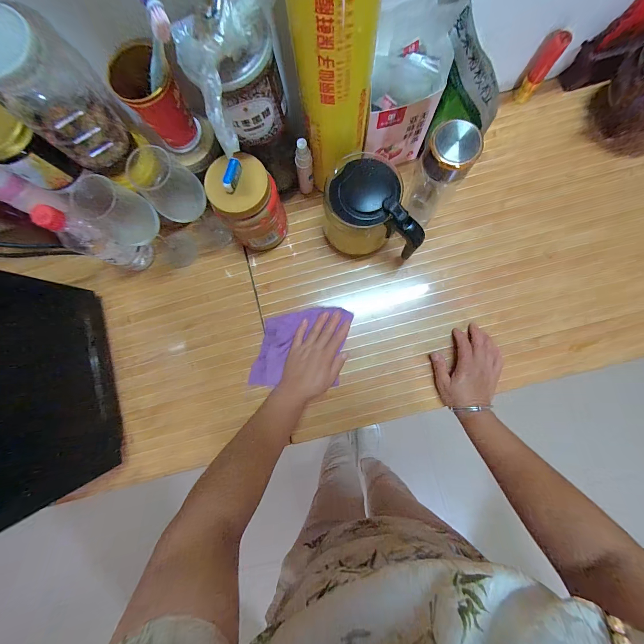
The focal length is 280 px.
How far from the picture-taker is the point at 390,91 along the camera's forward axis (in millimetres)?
402

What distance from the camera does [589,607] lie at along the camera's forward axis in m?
0.20

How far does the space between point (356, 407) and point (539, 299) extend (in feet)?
1.27

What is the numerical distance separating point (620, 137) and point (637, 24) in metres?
0.16

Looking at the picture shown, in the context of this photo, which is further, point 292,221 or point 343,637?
point 292,221

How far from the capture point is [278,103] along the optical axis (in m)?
0.36

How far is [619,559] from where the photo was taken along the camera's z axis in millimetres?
260

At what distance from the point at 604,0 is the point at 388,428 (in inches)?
47.56

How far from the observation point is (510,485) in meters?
0.37

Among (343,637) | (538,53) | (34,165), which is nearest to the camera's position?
(343,637)

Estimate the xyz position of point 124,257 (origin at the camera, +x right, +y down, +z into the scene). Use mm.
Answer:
(-348, -114, 497)

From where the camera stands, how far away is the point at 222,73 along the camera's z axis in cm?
28.8

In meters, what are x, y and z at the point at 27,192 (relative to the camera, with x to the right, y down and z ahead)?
(-0.432, -0.189, 0.414)

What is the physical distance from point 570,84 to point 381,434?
3.745 feet

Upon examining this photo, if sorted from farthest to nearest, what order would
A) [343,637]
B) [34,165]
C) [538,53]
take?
[538,53]
[34,165]
[343,637]

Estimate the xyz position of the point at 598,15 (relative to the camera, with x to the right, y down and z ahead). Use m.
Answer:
(0.444, -0.493, 0.453)

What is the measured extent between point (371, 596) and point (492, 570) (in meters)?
0.10

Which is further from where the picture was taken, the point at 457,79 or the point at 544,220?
the point at 544,220

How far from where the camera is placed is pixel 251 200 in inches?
15.80

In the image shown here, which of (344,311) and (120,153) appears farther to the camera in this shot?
(344,311)

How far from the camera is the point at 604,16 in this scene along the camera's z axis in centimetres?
45.2

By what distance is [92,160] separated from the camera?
37.4cm

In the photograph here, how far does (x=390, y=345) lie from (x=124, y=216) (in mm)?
498
